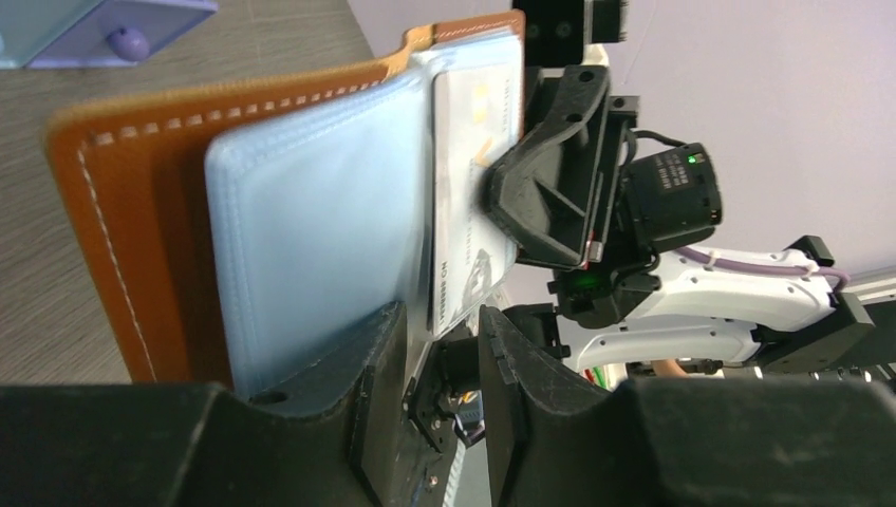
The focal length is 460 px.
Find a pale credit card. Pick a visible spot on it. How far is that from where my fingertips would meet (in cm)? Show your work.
Where the fingertips would meet: pixel (438, 310), depth ~ 14.9 cm
Pale credit card: pixel (474, 100), depth ~ 13.9 cm
Ahead = object depth - fingertip depth = 13.9 - 14.9 = -1.0 cm
Right of the fingertips ~ 1.1 cm
Down from the fingertips ~ -6.5 cm
Total distance = sqrt(ahead**2 + right**2 + down**2) = sqrt((-1.0)**2 + 1.1**2 + (-6.5)**2) = 6.7 cm
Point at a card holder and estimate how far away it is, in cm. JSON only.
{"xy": [318, 174], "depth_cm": 9.2}
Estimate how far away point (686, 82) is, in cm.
61.8
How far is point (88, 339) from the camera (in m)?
0.23
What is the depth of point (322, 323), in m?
0.11
